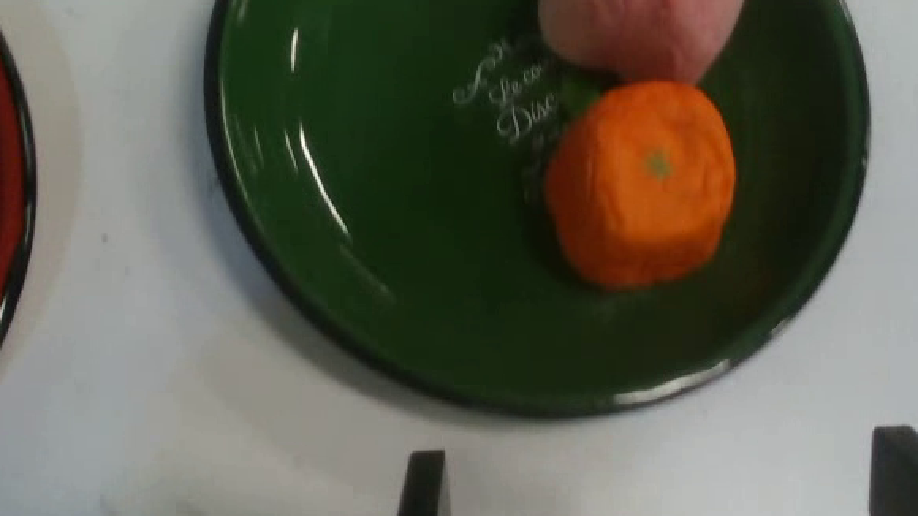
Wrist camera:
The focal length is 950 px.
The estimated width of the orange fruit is 63 mm.
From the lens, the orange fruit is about 298 mm away.
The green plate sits 343 mm from the camera.
